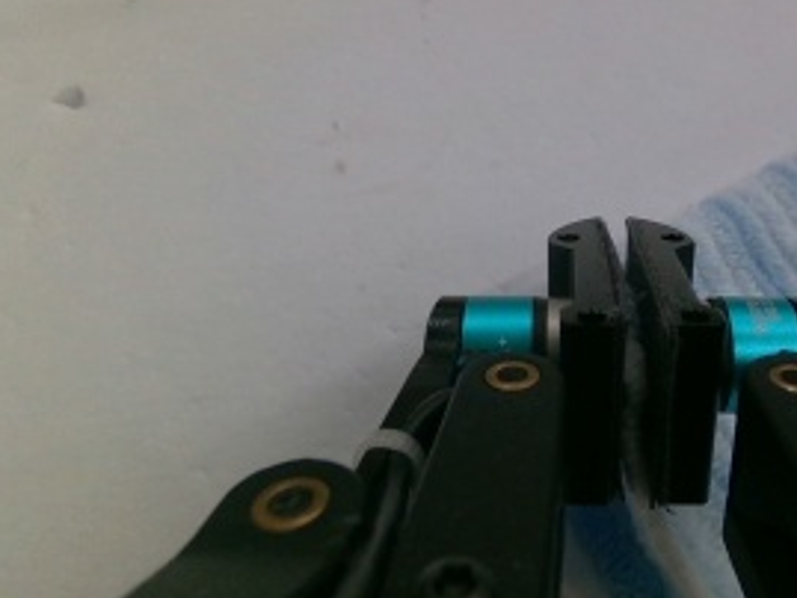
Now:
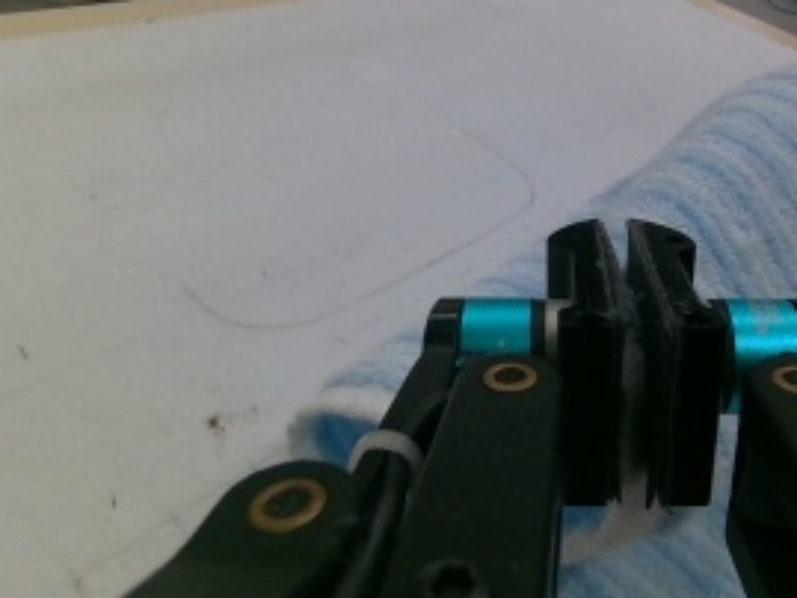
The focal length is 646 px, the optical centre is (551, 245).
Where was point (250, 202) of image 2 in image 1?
[572, 192]
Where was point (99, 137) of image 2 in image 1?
[334, 42]
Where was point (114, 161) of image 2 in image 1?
[360, 91]
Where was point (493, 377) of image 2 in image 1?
on the gripper
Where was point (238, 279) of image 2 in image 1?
hidden
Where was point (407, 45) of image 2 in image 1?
out of view
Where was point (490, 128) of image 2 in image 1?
out of view
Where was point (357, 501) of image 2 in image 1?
on the gripper
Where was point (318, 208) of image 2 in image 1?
[679, 212]
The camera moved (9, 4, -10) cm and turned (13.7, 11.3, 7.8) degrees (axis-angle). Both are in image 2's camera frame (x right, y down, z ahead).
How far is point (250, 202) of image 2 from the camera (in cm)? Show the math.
Same point in image 1: (572, 192)
Lens distortion: small
Without the rotation = (572, 192) rotated by (-13.7, -11.3, -7.8) degrees = (446, 354)
Parallax in x = 446 - 250 = 196 px
Pixels from centre = 446 - 551 = -105 px
Depth = (focal length × move right - pixels from centre × move ahead) / parallax = (646 × 9 - (-105) × (-10)) / 196 = (5814 - 1050) / 196 = 4764 / 196 = 24.3 cm
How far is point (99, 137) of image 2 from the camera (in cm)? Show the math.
Same point in image 1: (334, 42)
Lens distortion: small
Without the rotation = (334, 42) rotated by (-13.7, -11.3, -7.8) degrees = (176, 233)
Parallax in y = 233 - 137 = 96 px
Pixels from centre = 233 - 245 = -12 px
Depth = (focal length × move down - pixels from centre × move ahead) / parallax = (646 × 4 - (-12) × (-10)) / 96 = (2584 - 120) / 96 = 2464 / 96 = 25.7 cm
